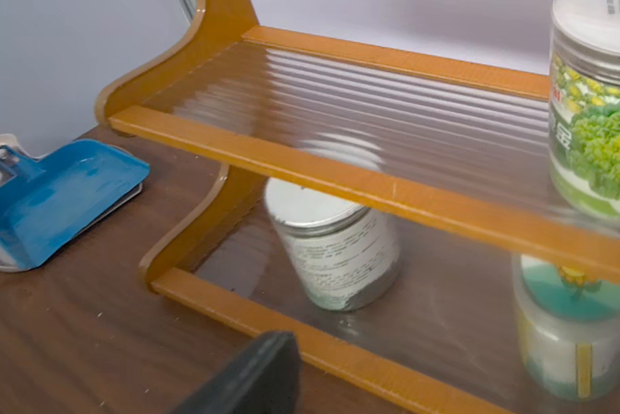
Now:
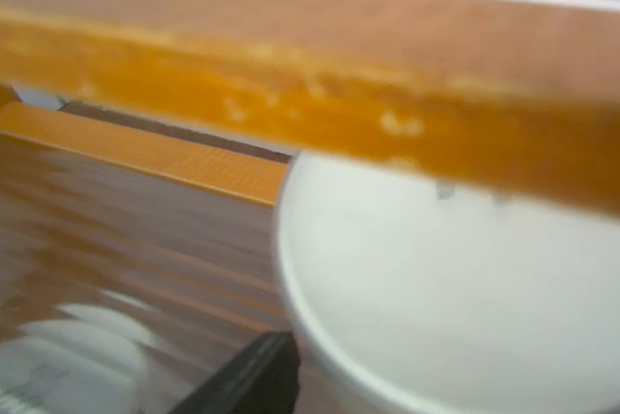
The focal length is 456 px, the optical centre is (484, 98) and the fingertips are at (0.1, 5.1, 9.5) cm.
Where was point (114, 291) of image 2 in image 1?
[348, 128]
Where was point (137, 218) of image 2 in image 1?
[358, 95]
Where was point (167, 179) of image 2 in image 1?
[377, 67]
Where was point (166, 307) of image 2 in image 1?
[384, 135]
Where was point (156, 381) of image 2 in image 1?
[389, 164]
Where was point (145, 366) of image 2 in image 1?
[381, 159]
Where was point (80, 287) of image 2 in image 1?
[323, 125]
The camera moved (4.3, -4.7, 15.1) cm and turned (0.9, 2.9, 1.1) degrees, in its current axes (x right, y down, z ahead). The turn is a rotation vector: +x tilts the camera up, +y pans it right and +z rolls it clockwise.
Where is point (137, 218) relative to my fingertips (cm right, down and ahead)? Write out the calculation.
Match in image 1: (358, 95)
Lens distortion: small
Corrected for the turn = (358, 95) rotated by (-0.9, -2.9, -1.1) degrees = (333, 105)
Shift in x = 333 - 137 = 196 px
Pixels from centre = 333 - 484 = -151 px
Depth = (focal length * move right - pixels from centre * move ahead) / shift = (456 * 4.3 - (-151) * 15.1) / 196 = (1960.8 - (-2280.1)) / 196 = 4240.9 / 196 = 21.6 cm
Right of the camera ≈ -16.6 cm
Down from the camera ≈ 5.3 cm
From the fingertips = (right, down, depth) - fingertips = (-16.6, 5.3, 21.6) - (0.1, 5.1, 9.5) = (-16.7, 0.2, 12.1) cm
Between the fingers? no
